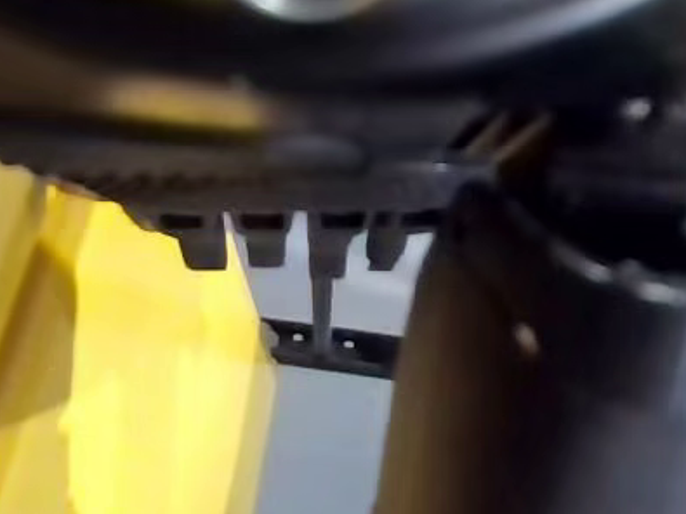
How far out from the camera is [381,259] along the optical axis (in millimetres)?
147

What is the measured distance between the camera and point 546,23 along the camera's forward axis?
0.156ft

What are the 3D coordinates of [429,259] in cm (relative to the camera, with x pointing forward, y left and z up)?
(6.5, -1.0, -0.1)

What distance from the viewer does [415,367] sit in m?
0.065

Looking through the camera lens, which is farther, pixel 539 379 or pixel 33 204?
pixel 33 204

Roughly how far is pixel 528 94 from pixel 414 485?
0.151 feet

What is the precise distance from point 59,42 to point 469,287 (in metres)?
0.045

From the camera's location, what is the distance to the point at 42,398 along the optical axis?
0.115 meters

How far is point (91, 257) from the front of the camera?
136 mm

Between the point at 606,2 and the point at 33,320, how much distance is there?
0.382 ft

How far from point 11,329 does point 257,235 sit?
0.058 metres

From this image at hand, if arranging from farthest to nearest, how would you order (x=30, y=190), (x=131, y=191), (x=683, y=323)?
(x=30, y=190) → (x=131, y=191) → (x=683, y=323)

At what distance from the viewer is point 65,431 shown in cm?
12.5

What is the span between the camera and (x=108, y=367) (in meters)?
0.148

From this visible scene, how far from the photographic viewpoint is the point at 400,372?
70mm

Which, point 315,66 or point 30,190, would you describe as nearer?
point 315,66

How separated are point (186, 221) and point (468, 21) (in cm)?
6.6

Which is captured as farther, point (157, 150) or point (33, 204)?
point (33, 204)

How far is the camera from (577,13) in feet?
0.155

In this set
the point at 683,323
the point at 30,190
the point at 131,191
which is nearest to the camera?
the point at 683,323

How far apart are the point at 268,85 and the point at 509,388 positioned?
3.7cm

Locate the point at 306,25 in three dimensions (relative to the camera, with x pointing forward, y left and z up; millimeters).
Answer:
(47, 3, 19)

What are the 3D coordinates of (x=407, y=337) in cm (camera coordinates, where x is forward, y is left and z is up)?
(7.0, -0.9, -1.1)
